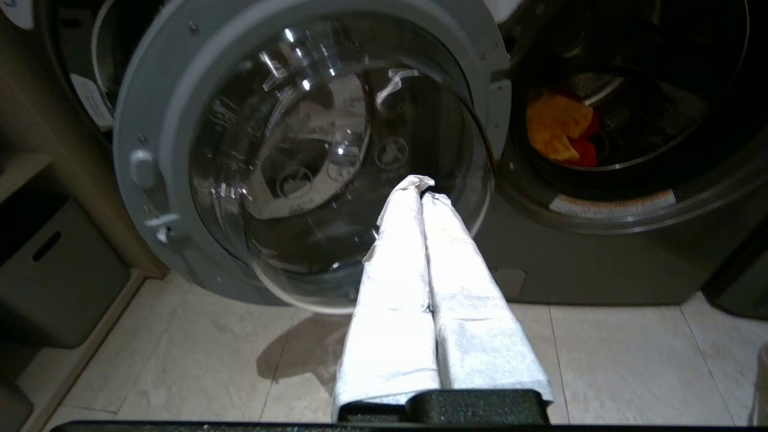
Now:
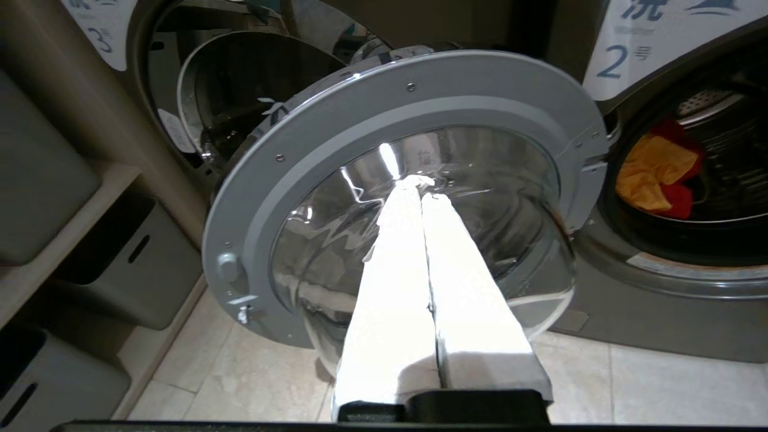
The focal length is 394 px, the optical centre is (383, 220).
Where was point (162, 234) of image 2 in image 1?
[77, 236]
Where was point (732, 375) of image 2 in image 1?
[656, 319]
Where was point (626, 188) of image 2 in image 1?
[540, 143]
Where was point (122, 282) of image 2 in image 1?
[25, 283]
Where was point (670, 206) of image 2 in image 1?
[578, 155]
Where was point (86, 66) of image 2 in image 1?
out of view
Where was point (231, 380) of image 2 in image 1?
[160, 392]
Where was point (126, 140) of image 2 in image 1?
[34, 119]
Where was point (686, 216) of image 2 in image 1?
[593, 165]
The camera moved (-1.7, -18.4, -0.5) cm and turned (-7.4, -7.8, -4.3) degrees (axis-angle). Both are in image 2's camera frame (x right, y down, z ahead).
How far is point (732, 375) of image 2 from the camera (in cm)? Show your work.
Same point in image 1: (656, 319)
Lens distortion: small
Corrected for the turn = (656, 319) rotated by (7.4, 7.8, 4.3) degrees = (727, 298)
Shift in y = 298 - 375 = -77 px
Pixels from centre = 298 - 220 = 78 px
Depth = (focal length × move down - pixels from centre × move ahead) / shift = (394 × (-18.4) - 78 × (-0.5)) / (-77) = (-7249.6 - (-39)) / (-77) = -7210.6 / (-77) = 93.6 cm
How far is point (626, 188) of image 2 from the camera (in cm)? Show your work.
Same point in image 1: (540, 143)
Lens distortion: small
Corrected for the turn = (540, 143) rotated by (7.4, 7.8, 4.3) degrees = (621, 97)
Shift in y = 97 - 188 = -91 px
Pixels from centre = 97 - 220 = -123 px
Depth = (focal length × move down - pixels from centre × move ahead) / shift = (394 × (-18.4) - (-123) × (-0.5)) / (-91) = (-7249.6 - 61.5) / (-91) = -7311.1 / (-91) = 80.3 cm
